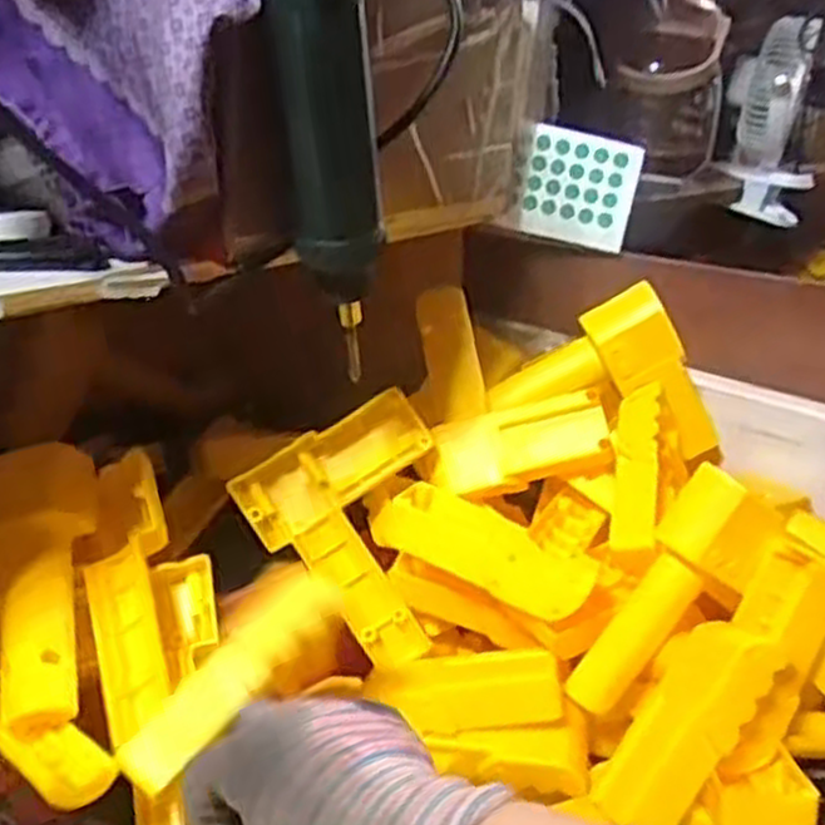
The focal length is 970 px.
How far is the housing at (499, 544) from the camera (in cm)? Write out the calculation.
Endpoints: (384, 505), (588, 601)
Physical size ~ 12.3 cm
Size in pixels = sqrt((588 - 384)**2 + (601 - 505)**2) = 225 px
Depth = focal length * physical size / size in pixels = 970 * 12.3 / 225 = 53.0 cm
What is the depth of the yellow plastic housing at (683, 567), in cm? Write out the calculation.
Endpoints: (740, 481), (596, 719)
Physical size ~ 14.7 cm
Size in pixels = sqrt((740 - 596)**2 + (719 - 481)**2) = 278 px
Depth = focal length * physical size / size in pixels = 970 * 14.7 / 278 = 51.3 cm
